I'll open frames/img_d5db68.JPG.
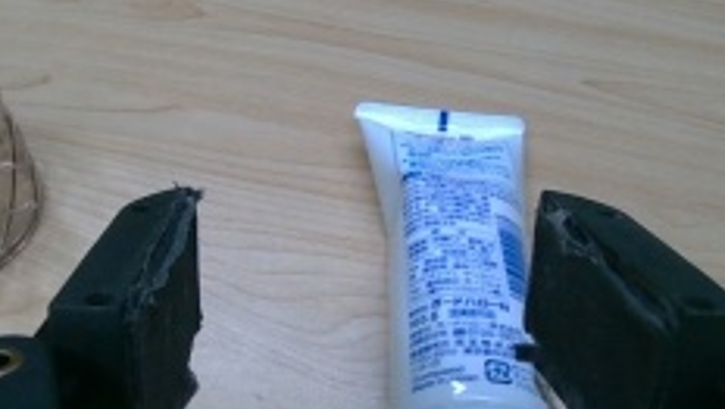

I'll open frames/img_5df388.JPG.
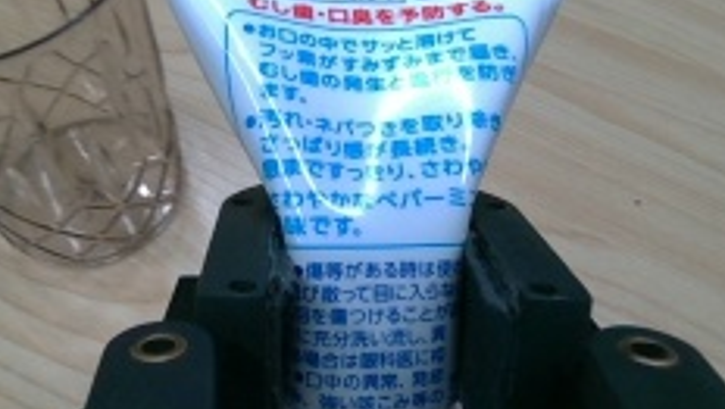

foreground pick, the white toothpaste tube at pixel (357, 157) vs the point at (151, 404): the point at (151, 404)
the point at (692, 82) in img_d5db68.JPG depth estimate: 282 mm
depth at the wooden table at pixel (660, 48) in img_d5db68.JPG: 295 mm
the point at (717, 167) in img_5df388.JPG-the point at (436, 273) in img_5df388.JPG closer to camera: the point at (436, 273) in img_5df388.JPG
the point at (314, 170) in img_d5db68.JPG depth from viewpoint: 253 mm
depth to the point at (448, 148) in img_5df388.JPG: 90 mm
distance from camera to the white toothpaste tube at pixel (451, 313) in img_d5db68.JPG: 171 mm
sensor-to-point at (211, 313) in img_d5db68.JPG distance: 213 mm
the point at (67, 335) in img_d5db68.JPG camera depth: 66 mm
